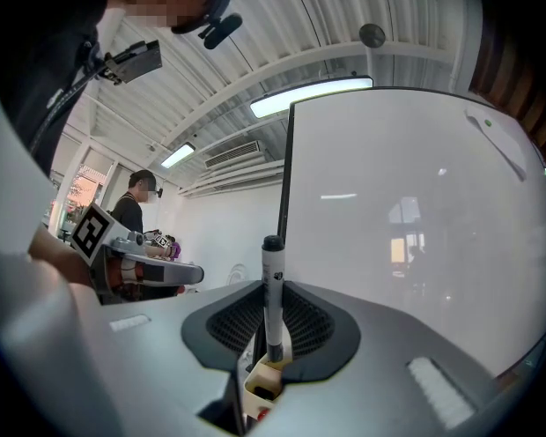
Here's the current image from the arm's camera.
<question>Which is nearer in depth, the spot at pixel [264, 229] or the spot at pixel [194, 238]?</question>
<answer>spot at pixel [264, 229]</answer>
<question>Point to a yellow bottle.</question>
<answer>no yellow bottle in this image</answer>
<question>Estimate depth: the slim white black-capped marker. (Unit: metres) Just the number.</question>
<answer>0.10</answer>
